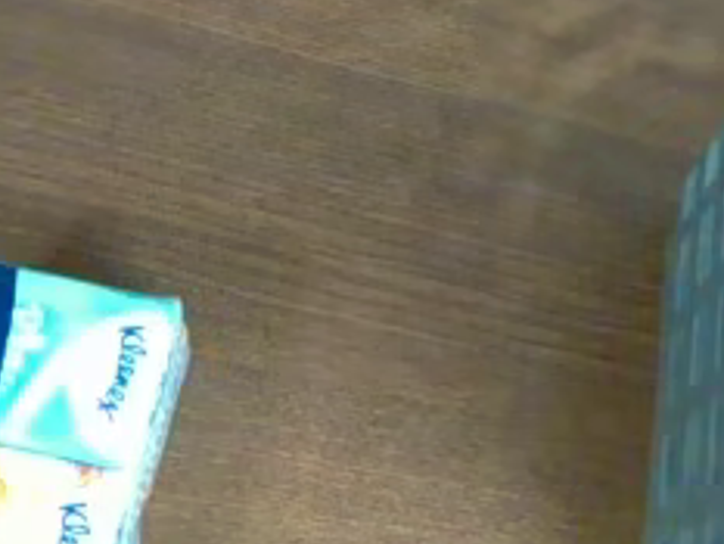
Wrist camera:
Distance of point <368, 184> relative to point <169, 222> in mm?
76 millimeters
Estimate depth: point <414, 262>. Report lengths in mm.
390 millimeters
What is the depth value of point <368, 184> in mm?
399 millimeters
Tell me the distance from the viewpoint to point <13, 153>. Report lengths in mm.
385 millimeters
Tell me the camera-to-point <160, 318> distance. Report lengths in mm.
311 millimeters
